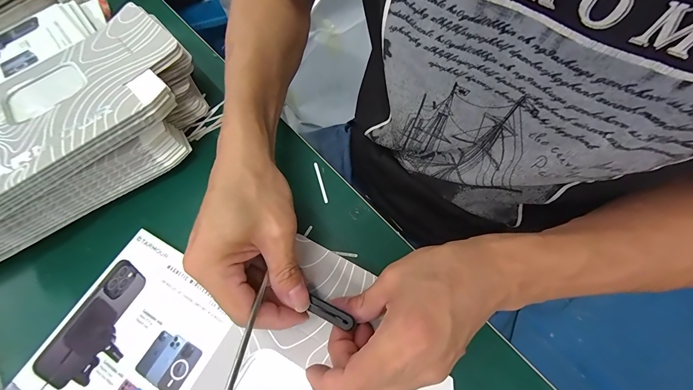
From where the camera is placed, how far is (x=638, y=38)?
0.454 ft

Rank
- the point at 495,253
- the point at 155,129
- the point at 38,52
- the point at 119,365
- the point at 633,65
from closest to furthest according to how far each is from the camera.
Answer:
the point at 633,65 < the point at 495,253 < the point at 119,365 < the point at 155,129 < the point at 38,52

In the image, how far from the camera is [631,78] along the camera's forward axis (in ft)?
0.493

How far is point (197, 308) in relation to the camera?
0.234 meters

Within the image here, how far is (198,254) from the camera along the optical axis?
17.5 centimetres

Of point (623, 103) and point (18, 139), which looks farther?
point (18, 139)

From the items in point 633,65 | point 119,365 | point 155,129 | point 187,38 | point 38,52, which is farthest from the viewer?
point 187,38

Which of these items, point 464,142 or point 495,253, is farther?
point 464,142

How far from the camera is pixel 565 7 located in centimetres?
14.9

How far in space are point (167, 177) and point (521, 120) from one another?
0.310 meters

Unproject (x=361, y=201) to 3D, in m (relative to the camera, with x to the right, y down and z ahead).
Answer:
(0.014, 0.006, 0.270)

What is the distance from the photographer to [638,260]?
0.635 feet

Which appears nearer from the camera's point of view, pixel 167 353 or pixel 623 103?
pixel 623 103

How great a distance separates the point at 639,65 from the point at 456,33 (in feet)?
0.316

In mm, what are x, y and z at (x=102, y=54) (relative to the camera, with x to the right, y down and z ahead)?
(-235, -134, 288)

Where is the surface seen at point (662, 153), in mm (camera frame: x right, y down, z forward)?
(184, -24, 174)

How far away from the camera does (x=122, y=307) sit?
0.775 feet

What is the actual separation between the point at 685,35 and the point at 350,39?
26.19 inches

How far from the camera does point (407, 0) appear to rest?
0.204m

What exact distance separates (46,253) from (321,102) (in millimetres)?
619

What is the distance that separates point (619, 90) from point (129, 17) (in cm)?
41.7

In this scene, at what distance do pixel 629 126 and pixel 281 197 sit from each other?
20.8cm

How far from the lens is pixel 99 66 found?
0.916 ft
